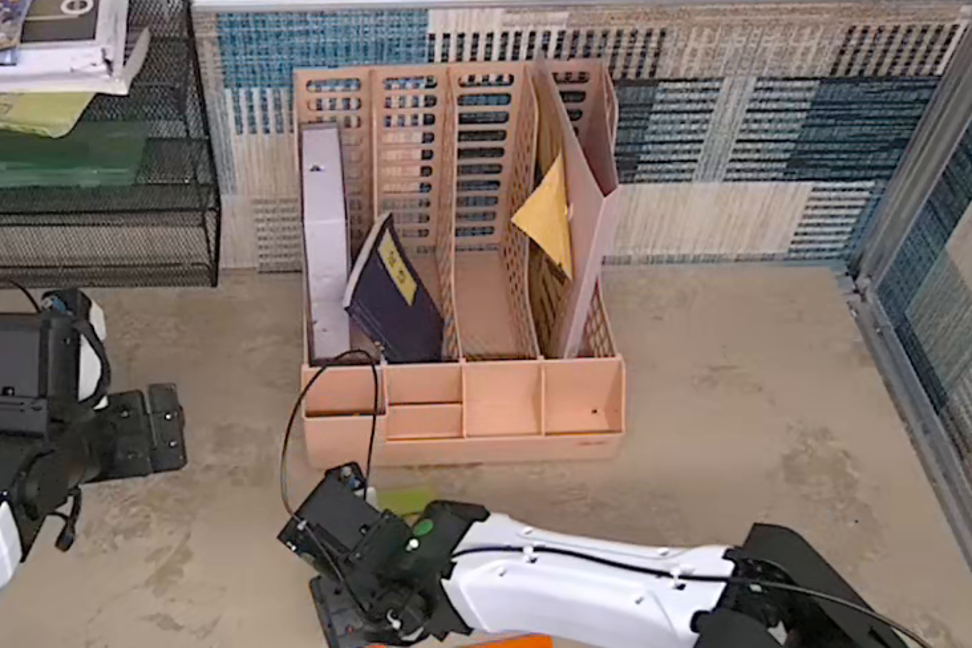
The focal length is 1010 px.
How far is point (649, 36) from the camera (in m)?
1.038
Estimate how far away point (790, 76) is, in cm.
107.4
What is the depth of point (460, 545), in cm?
64.8
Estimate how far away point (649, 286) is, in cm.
122.0
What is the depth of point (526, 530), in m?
0.633
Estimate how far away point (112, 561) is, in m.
0.995
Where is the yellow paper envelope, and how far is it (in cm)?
(542, 215), 92.5 cm
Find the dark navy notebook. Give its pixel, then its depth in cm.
(388, 294), 106.6 cm
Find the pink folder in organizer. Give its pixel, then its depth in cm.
(582, 100), 108.6 cm
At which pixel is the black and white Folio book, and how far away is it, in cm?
(81, 39), 80.8 cm
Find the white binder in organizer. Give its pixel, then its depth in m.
(323, 144), 1.065 m
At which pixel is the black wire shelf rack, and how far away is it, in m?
(161, 233), 1.219 m
